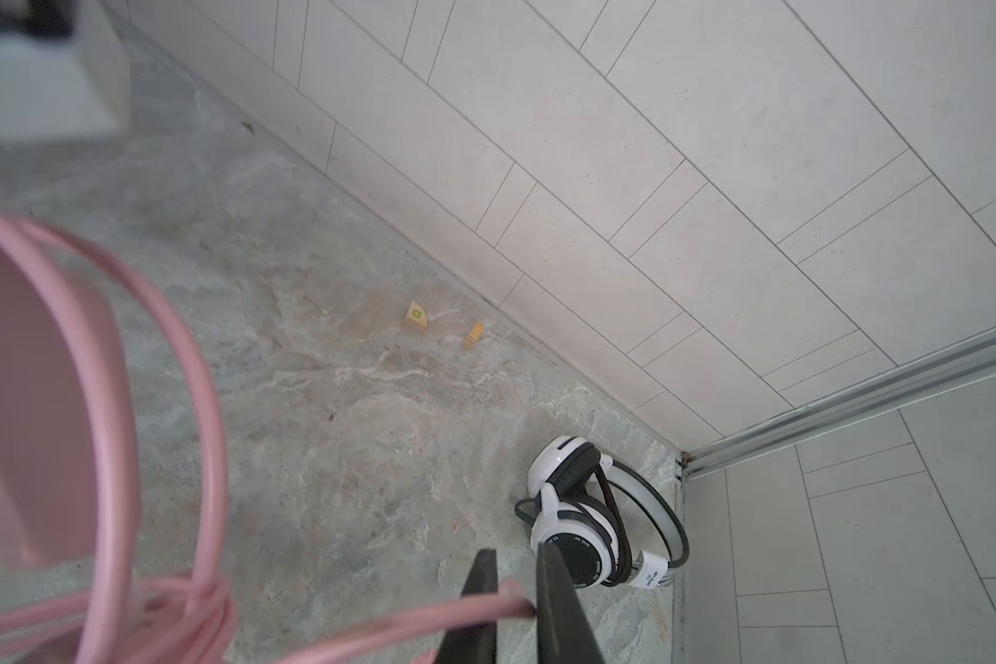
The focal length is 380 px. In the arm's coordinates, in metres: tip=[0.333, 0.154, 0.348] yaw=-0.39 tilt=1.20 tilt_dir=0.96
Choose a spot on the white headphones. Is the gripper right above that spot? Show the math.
White headphones: at (578, 524)
Where the gripper would land: (317, 645)
Gap right in the picture: about 0.222 m
Gap up in the picture: about 0.098 m
Picture right, in the arm's axes = (cos(yaw), sin(yaw)) = (cos(-0.39), sin(-0.39)) = (0.925, -0.380)
Picture up, in the arm's axes = (-sin(yaw), cos(yaw)) = (0.380, 0.925)
Move = gap right * picture right + gap up * picture up = 0.222 * (0.925, -0.380) + 0.098 * (0.380, 0.925) = (0.243, 0.006) m
Target = tip + move = (0.333, 0.154) + (0.243, 0.006) = (0.576, 0.160) m
Length of the move = sqrt(0.243^2 + 0.006^2) = 0.243 m
Lined up (within 0.02 m)? 0.243 >= 0.02, so no
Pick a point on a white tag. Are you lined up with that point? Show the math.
White tag: at (653, 564)
Where the gripper would land: (317, 645)
Gap right in the picture: about 0.322 m
Gap up in the picture: about 0.070 m
Picture right, in the arm's axes = (cos(yaw), sin(yaw)) = (cos(-0.39), sin(-0.39)) = (0.925, -0.380)
Picture up, in the arm's axes = (-sin(yaw), cos(yaw)) = (0.380, 0.925)
Move = gap right * picture right + gap up * picture up = 0.322 * (0.925, -0.380) + 0.070 * (0.380, 0.925) = (0.324, -0.058) m
Target = tip + move = (0.333, 0.154) + (0.324, -0.058) = (0.657, 0.096) m
Length of the move = sqrt(0.324^2 + (-0.058)^2) = 0.329 m
Lined up (within 0.02 m)? 0.329 >= 0.02, so no
